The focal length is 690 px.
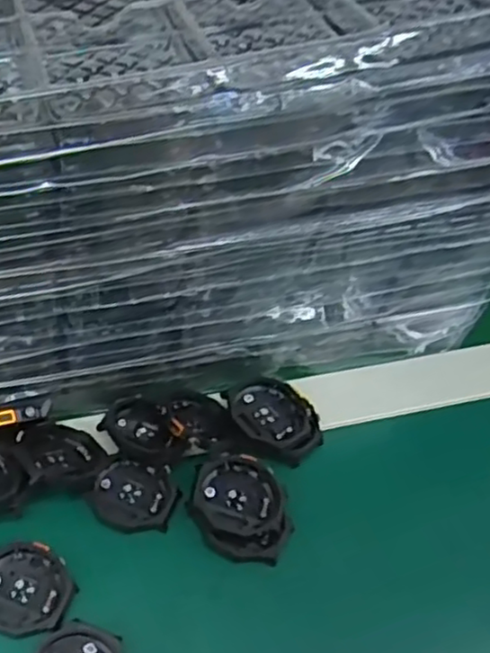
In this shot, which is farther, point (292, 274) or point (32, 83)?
point (292, 274)

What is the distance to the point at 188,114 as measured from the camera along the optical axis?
12.13 inches

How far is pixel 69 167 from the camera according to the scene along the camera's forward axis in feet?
1.010

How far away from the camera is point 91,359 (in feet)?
1.343

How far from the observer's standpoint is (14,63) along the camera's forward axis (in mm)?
314

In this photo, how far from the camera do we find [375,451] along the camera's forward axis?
21.73 inches

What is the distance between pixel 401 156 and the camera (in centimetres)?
37.8

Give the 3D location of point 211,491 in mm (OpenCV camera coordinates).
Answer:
(-20, 96, 391)

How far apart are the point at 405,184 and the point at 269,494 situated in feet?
0.593

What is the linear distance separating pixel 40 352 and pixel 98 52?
157 mm

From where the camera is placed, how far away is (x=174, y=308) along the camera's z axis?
1.319 ft

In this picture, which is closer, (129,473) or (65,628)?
(65,628)

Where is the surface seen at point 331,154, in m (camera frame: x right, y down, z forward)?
(0.035, -0.075, 0.342)

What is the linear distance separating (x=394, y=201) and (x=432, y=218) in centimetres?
2.6

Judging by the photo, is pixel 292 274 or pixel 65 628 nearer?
pixel 65 628

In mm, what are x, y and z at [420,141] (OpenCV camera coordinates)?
(81, -86, 377)

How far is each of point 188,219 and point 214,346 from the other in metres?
0.104

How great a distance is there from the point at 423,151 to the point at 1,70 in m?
0.207

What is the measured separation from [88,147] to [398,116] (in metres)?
0.146

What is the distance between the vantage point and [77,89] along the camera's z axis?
1.004ft

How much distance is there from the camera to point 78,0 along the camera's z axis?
1.172ft
